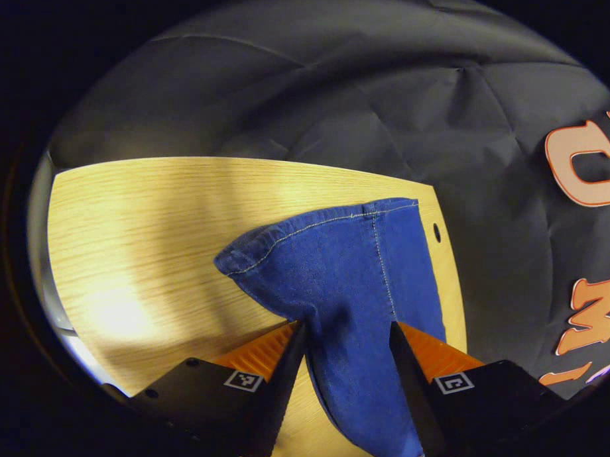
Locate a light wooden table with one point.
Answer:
[143, 218]

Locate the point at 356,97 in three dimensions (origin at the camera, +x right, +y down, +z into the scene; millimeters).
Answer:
(144, -503, 572)

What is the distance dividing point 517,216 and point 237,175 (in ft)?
2.421

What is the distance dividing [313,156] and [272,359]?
78.1cm

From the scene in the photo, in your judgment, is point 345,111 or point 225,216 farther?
point 345,111

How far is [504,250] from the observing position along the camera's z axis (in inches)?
17.70

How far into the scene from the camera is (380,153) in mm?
692

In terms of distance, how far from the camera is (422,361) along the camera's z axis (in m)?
0.073

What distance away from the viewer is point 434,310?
0.346 m

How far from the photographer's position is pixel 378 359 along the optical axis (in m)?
0.185

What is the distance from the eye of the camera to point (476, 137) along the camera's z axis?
0.456 metres

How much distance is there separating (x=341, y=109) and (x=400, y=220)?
21.27 inches

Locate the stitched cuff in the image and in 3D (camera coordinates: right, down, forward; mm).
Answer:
(321,220), at (16, -9, 205)

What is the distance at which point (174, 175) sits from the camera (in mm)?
129

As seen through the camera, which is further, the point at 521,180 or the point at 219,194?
the point at 521,180

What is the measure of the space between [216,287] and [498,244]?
0.758m

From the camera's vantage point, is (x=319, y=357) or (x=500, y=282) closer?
(x=319, y=357)

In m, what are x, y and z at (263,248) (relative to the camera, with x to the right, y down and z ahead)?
(-0.031, 0.016, 0.155)

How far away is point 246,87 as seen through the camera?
1.522ft
